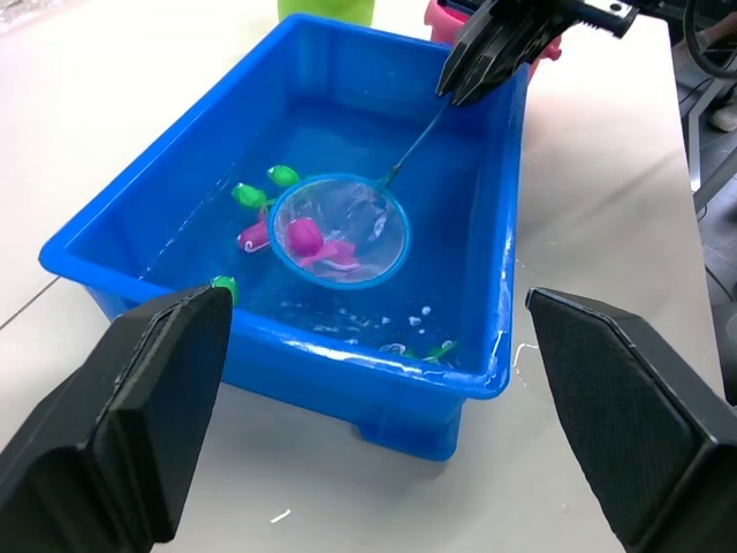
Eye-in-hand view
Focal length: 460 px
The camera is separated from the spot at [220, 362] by 9.1 cm.
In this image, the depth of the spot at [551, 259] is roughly 31.0 cm.
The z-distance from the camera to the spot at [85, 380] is 6.0 cm.
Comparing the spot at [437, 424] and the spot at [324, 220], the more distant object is the spot at [324, 220].
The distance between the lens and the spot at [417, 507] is 19.8 cm.
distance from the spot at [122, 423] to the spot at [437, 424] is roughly 16.0 cm
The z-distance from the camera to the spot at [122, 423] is 5.8 cm.
